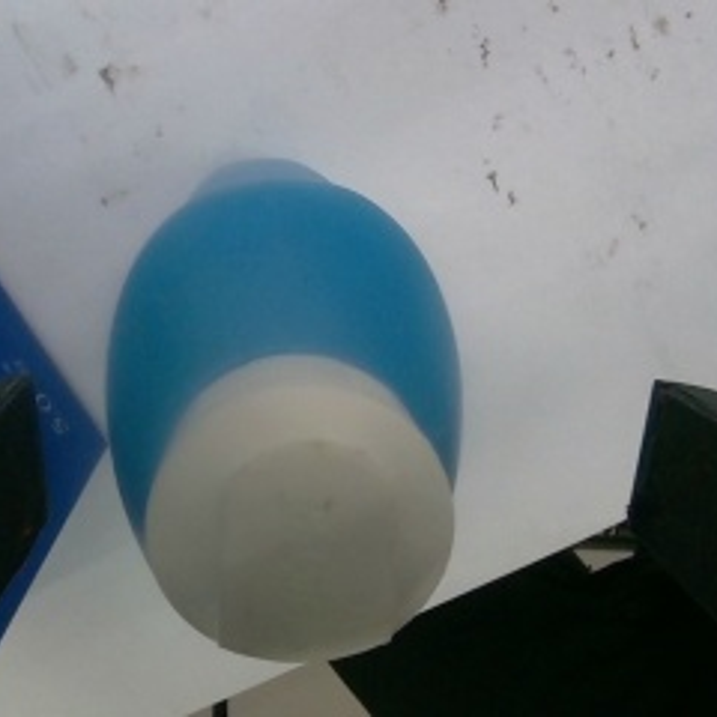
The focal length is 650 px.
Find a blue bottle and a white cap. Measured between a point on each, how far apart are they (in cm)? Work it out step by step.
Blue bottle: pixel (288, 374), depth ~ 6.6 cm
White cap: pixel (300, 515), depth ~ 5.6 cm
Offset in the image plane ~ 1.2 cm
Depth offset = 6.6 - 5.6 = 1.0 cm
Distance = sqrt(offset in the image plane**2 + depth offset**2) = sqrt(1.2**2 + 1.0**2) = 1.6 cm
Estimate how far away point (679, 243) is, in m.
0.245
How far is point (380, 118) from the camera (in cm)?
22.8
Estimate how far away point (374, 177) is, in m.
0.233
